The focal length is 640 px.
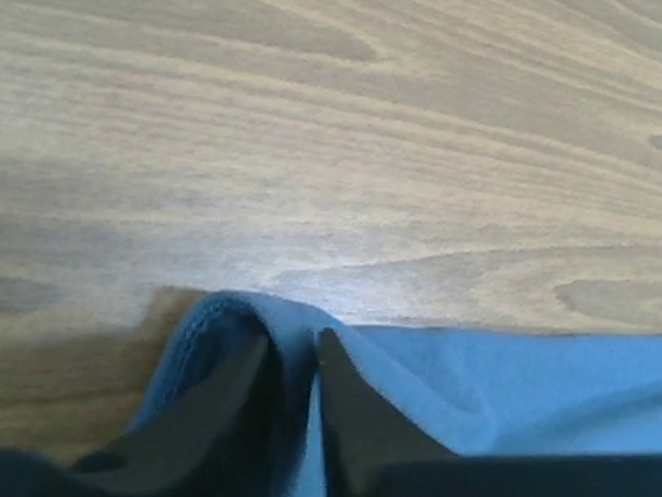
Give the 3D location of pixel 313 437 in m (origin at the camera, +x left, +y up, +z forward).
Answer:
(0.005, -0.050, 0.168)

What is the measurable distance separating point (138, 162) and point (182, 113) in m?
0.018

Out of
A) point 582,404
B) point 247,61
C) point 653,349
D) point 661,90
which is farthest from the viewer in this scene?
point 661,90

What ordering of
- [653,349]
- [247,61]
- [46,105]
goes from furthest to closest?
[653,349] > [247,61] > [46,105]

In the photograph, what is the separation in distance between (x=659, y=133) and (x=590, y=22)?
6.3cm

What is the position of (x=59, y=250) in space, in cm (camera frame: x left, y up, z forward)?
(6.2, -0.1, 14.4)

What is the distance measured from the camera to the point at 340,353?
0.123 metres

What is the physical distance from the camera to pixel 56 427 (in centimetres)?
14.1

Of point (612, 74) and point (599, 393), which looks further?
point (612, 74)

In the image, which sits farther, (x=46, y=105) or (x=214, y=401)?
(x=46, y=105)

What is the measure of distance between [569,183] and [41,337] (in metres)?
0.196

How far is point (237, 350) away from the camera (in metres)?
0.125

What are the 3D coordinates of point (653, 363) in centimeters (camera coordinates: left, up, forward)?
(-13.4, -4.8, 26.6)

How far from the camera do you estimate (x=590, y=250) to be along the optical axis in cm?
25.4

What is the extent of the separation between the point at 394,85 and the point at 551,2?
92 millimetres

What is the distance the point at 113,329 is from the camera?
0.490 ft

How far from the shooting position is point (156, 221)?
0.157 metres

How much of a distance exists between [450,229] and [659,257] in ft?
0.415

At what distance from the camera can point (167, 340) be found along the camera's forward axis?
15.6 cm

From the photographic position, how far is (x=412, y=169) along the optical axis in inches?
8.06

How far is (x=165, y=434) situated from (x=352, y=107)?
0.431 feet

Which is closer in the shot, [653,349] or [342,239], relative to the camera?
[342,239]

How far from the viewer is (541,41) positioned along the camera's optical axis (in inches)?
9.68
